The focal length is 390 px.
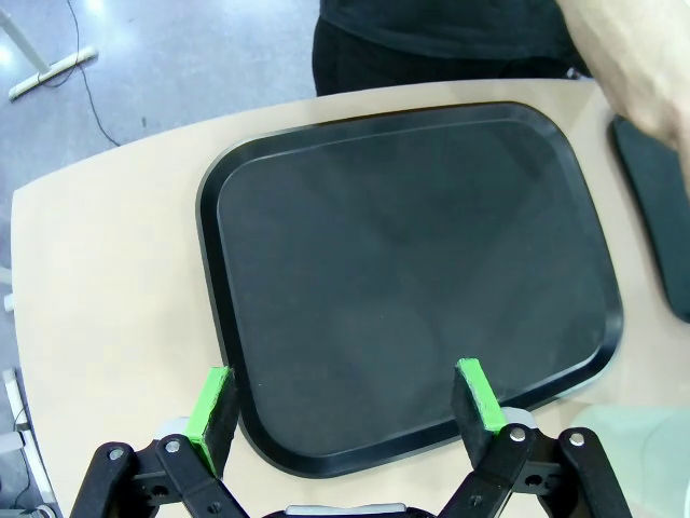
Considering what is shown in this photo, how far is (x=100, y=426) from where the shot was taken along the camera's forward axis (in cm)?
25.6

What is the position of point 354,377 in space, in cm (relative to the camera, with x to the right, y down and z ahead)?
(0.7, 8.2, 28.0)

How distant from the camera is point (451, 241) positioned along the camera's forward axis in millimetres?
307

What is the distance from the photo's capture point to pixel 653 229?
0.331 m

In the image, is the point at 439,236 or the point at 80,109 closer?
the point at 439,236

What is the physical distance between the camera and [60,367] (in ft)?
0.858

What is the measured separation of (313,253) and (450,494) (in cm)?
22.5

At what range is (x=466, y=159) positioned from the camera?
323 millimetres

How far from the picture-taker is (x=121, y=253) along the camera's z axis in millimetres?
285

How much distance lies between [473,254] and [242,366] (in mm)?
201

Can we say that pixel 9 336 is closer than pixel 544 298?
No

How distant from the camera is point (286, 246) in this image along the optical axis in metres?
0.295

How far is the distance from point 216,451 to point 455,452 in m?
0.237

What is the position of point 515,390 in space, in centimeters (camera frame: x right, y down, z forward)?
(14.0, 10.2, 28.9)

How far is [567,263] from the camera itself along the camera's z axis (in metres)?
0.313

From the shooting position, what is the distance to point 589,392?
296 mm

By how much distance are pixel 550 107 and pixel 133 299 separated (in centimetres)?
43.9

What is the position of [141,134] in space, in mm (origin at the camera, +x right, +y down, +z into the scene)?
(-714, -460, 1196)

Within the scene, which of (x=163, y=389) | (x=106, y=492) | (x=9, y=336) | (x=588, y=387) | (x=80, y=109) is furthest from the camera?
(x=80, y=109)

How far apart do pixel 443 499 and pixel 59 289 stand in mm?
366

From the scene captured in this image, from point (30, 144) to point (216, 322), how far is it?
1.559 metres

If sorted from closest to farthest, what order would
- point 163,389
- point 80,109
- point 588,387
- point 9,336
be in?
point 163,389, point 588,387, point 9,336, point 80,109

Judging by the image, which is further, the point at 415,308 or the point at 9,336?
the point at 9,336
